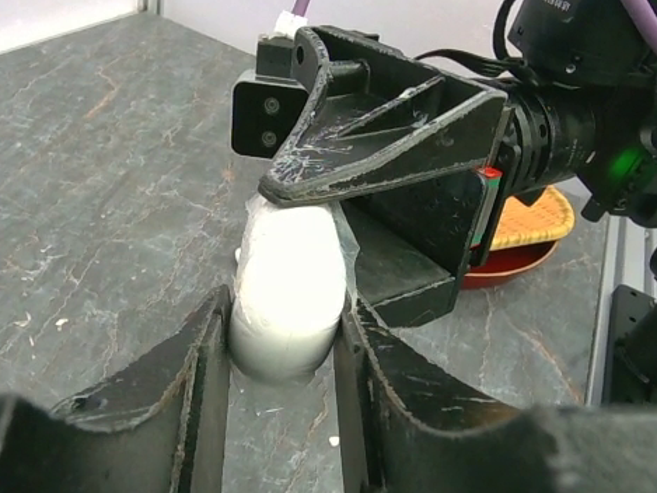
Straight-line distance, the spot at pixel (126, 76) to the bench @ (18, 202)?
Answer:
Looks like 10.4 in.
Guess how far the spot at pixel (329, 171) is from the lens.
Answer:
Looks like 5.6 in.
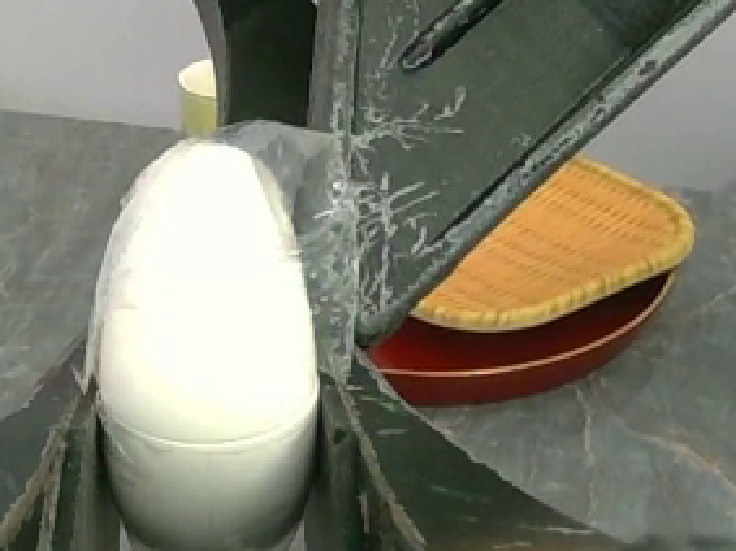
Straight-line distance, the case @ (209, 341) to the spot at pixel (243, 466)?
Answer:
Looks like 0.5 in.
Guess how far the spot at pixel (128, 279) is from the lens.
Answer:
Looks like 4.3 in.
